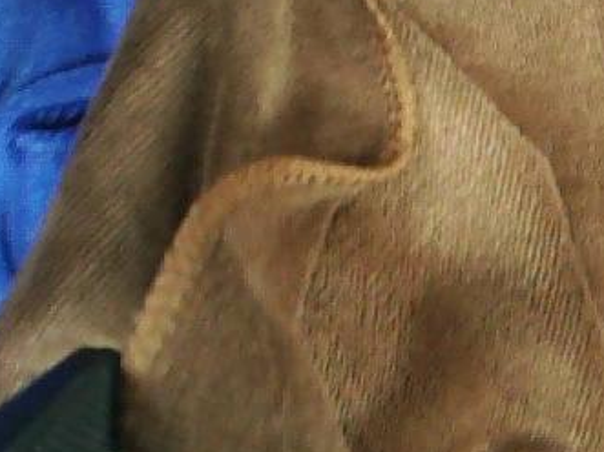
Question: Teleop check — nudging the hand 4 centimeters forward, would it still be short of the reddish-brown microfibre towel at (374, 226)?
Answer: yep

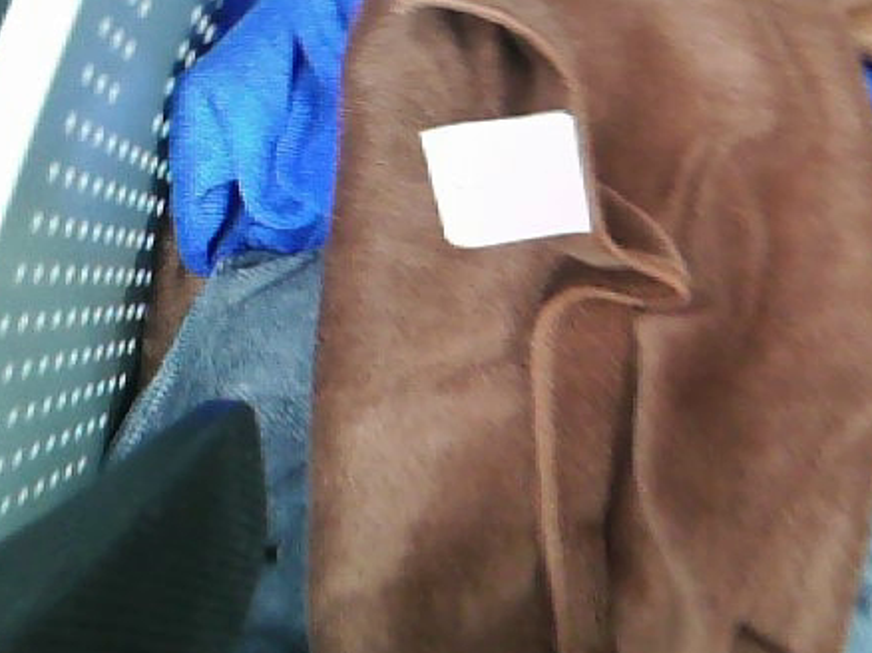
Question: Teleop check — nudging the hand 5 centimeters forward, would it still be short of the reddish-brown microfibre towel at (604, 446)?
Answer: yep

